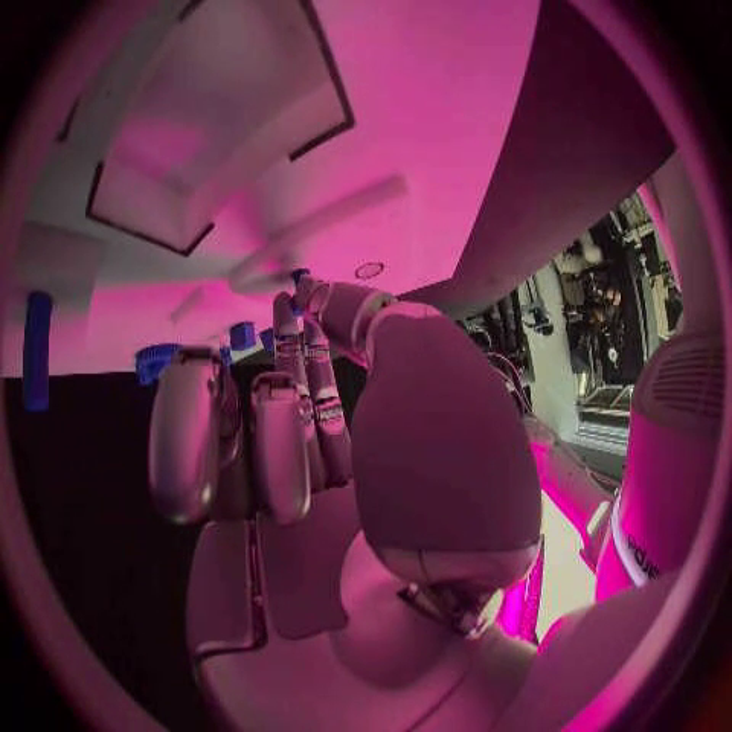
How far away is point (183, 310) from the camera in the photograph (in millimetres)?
113

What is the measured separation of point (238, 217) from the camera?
2.72 inches

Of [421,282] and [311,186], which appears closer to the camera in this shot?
[311,186]

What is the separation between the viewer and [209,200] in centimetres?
4.4

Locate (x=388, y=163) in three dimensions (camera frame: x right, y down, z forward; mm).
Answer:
(11, -67, 69)

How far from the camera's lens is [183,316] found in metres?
0.118

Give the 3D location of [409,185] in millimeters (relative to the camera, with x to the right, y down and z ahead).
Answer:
(23, -69, 83)

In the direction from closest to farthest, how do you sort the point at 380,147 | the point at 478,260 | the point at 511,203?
the point at 380,147, the point at 511,203, the point at 478,260

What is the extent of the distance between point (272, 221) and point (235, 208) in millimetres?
19

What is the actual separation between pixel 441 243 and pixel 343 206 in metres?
0.093

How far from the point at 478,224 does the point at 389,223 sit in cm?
7.8

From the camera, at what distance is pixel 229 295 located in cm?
11.9

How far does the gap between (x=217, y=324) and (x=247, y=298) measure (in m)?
0.047

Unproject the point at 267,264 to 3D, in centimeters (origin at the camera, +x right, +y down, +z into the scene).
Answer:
(-5.3, -4.5, 10.4)

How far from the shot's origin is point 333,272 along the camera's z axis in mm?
134

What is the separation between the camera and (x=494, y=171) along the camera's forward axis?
78 mm

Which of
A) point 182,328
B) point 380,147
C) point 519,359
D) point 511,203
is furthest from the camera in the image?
point 519,359

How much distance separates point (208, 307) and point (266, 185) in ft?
0.325

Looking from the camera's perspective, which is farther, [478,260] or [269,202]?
[478,260]

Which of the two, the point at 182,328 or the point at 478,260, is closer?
the point at 182,328

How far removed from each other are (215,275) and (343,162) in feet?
0.283

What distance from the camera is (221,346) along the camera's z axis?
19.0cm

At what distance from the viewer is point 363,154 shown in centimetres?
6.3
